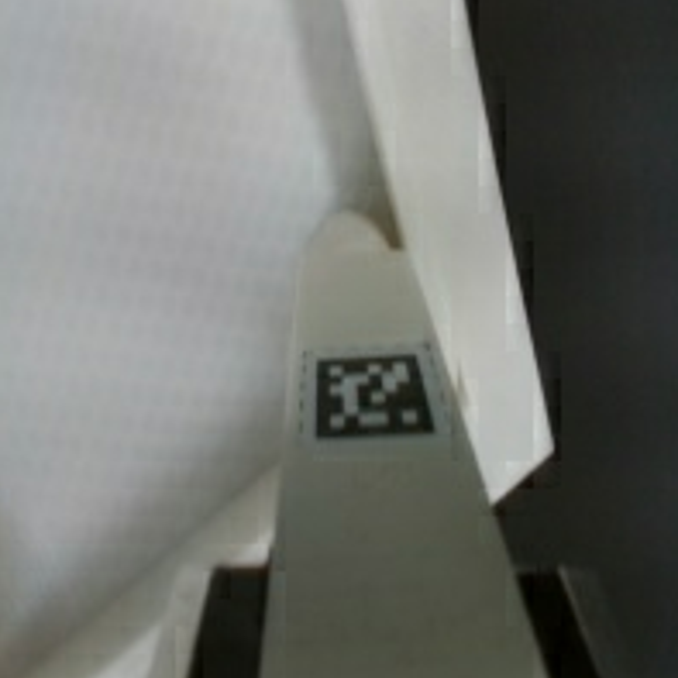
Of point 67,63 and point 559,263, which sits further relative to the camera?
point 559,263

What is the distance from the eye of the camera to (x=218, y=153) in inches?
6.59

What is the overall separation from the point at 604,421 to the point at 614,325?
20 millimetres

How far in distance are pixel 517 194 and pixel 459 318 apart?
0.04 metres

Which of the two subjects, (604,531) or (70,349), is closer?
(70,349)

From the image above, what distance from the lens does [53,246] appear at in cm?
16.9

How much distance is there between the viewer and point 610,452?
0.643 feet

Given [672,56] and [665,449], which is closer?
[672,56]

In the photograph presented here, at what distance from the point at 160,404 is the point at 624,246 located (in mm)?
158

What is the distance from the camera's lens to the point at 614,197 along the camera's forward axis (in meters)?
0.18

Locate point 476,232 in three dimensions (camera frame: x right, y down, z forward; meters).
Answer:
(0.039, -0.017, 0.151)

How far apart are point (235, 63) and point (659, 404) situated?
0.16m

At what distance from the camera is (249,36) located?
0.532 ft

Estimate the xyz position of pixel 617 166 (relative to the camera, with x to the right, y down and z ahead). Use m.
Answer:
(0.092, -0.032, 0.178)

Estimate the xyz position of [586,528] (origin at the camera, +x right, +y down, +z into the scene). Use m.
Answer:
(0.091, 0.039, 0.201)

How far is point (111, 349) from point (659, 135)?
7.18 inches

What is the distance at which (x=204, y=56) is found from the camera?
0.16 m

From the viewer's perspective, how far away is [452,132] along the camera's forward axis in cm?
14.6

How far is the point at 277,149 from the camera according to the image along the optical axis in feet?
0.55

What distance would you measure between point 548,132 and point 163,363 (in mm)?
132

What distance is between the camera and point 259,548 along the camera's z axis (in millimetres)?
163
